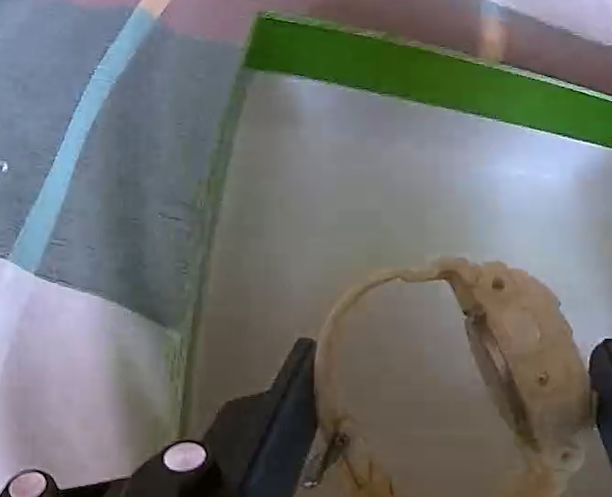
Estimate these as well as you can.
what is distance of the green-rimmed steel tray at (502, 100) to the camera
(in cm) Round it.
Answer:
It's roughly 24 cm from the lens.
How far is the cream plastic-strapped wristwatch at (456, 403) from me, looking through this camera in cm? Round it.
Answer:
I'd say 22 cm.
Compute the norm of the vector from the cream plastic-strapped wristwatch at (456, 403) to the green-rimmed steel tray at (502, 100). (in cm) Round it.
Answer:
It comes to 14 cm.
Which is farther from the spot the photo was taken from, point (405, 328) or point (581, 246)?
Answer:
It would be point (581, 246).
How far is point (563, 410) from me, looking through this camera in cm? Round it.
Answer:
11 cm.
